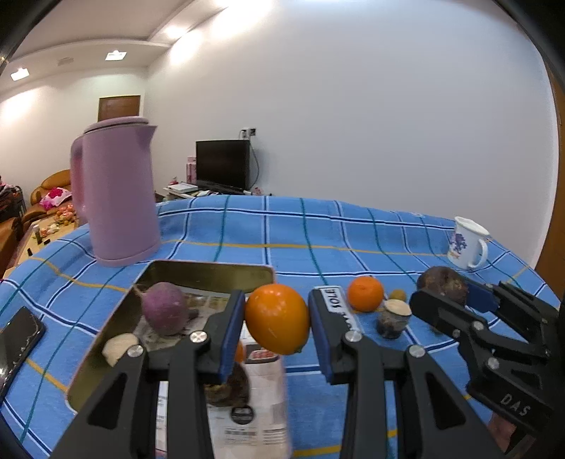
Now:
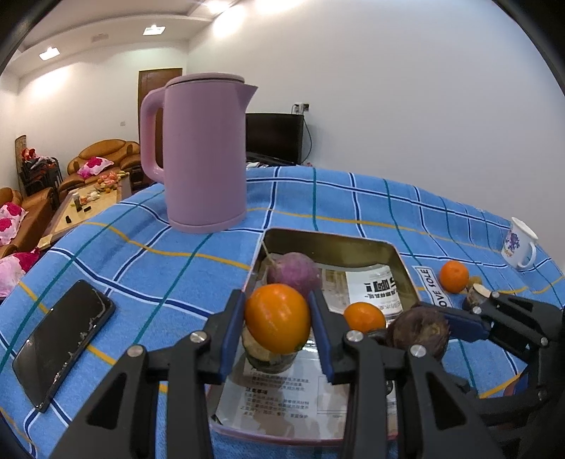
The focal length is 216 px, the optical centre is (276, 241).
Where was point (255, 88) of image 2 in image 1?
[154, 128]
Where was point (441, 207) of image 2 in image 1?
[368, 219]
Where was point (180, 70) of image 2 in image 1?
[138, 97]
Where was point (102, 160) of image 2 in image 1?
[63, 190]
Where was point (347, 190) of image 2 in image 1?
[258, 214]
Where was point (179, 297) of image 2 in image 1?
[86, 321]
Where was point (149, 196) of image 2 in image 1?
[81, 233]
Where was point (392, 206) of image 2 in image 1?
[307, 225]
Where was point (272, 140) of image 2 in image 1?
[222, 167]
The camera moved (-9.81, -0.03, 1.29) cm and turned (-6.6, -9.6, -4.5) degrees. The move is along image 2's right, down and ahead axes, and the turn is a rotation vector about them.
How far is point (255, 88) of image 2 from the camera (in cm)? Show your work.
Match in image 1: (154, 128)
Lens distortion: too large to triangulate
Depth by eye ~ 25.4 cm
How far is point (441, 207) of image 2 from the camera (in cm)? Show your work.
Match in image 1: (368, 219)
Lens distortion: too large to triangulate
Depth by eye ~ 37.6 cm
